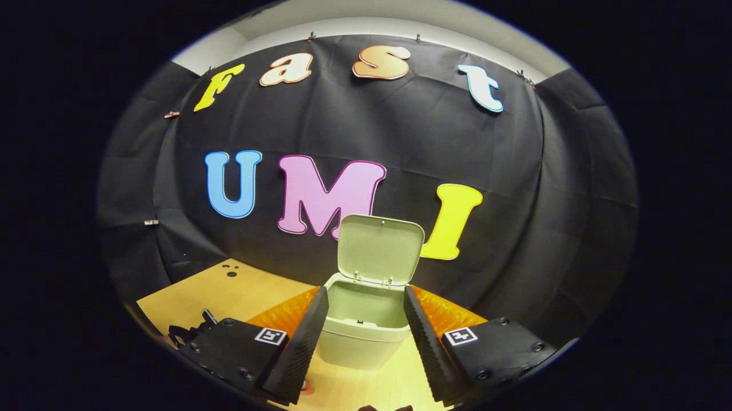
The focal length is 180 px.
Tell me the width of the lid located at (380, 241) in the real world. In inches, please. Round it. I'd put it at 8 inches.
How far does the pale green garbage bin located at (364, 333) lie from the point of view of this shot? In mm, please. Depth: 255 millimeters.
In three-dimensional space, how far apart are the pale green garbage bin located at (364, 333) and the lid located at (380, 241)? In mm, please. Looks like 225 millimeters.
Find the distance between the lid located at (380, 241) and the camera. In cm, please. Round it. It's 40 centimeters away.
